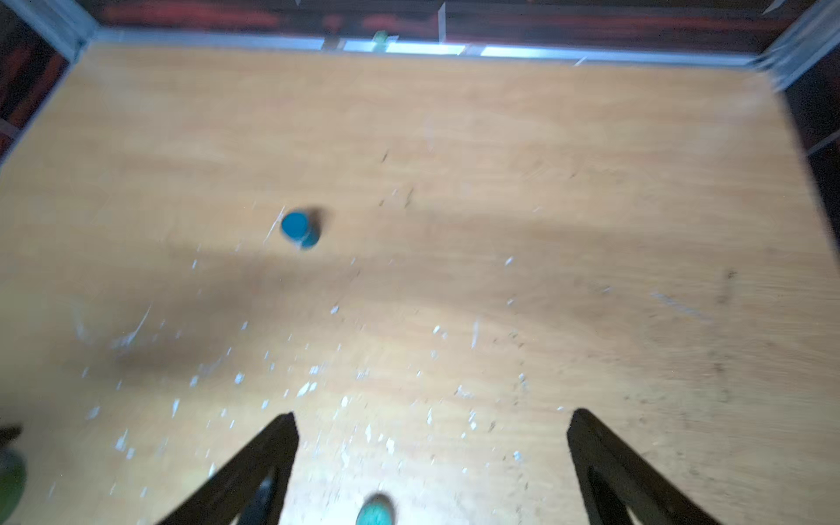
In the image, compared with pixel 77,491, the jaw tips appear higher.
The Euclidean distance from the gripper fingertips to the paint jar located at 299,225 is 29 centimeters.
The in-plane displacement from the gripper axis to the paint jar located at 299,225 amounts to 15 centimeters to the left and 3 centimeters down.
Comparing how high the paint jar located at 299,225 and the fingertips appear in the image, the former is higher.
